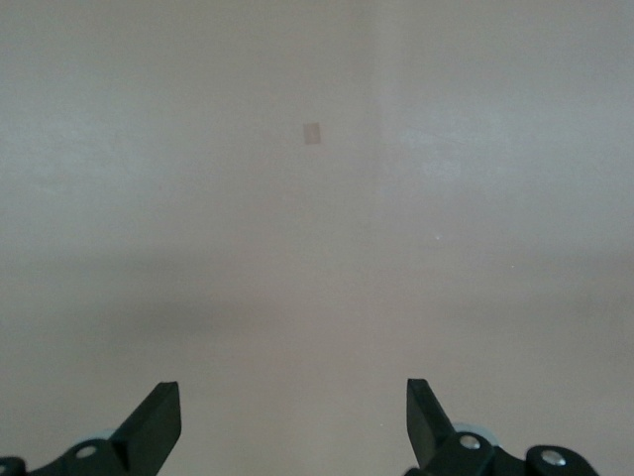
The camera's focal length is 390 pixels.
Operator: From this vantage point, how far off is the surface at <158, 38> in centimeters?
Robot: 53.5
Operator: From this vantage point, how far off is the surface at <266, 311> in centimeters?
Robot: 59.2
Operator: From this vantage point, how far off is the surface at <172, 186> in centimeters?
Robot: 56.3
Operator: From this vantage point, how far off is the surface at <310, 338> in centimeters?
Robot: 60.0
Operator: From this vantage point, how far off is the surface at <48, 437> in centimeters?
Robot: 60.5
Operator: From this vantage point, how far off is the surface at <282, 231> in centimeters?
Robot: 57.7
